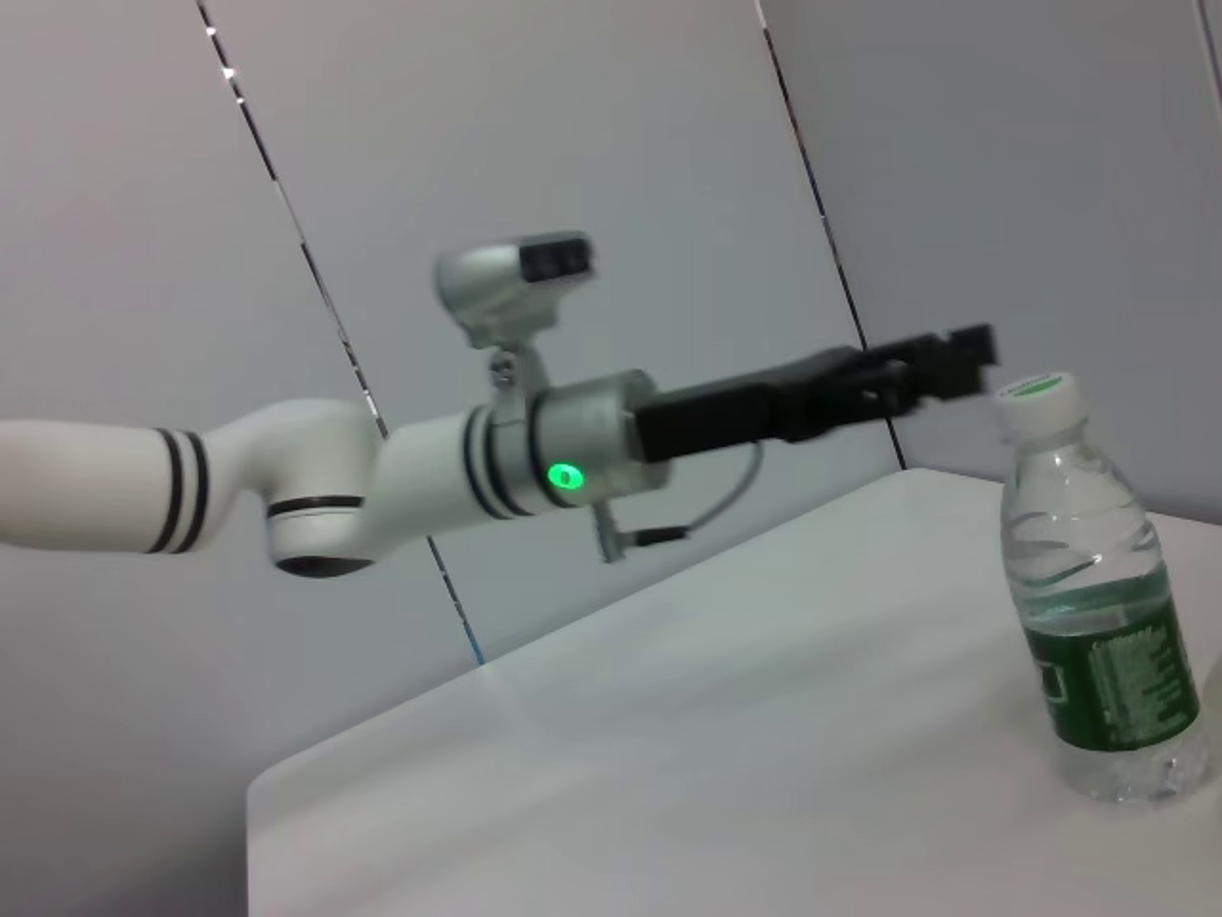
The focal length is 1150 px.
The physical length of the bottle comes to roughly 7.0 in.
